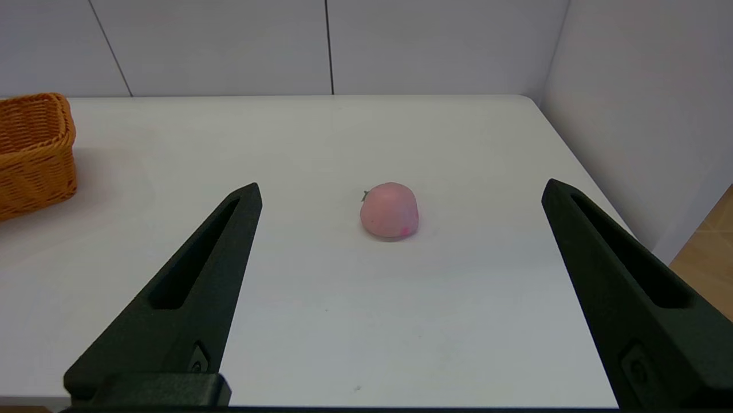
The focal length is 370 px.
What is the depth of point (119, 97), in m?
0.747
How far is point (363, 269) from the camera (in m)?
0.375
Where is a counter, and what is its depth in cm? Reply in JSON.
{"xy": [343, 321], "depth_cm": 32.8}
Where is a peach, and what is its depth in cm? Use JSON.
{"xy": [389, 210], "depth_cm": 38.2}
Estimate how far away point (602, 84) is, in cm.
52.4
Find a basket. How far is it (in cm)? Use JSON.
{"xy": [34, 149], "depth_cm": 42.0}
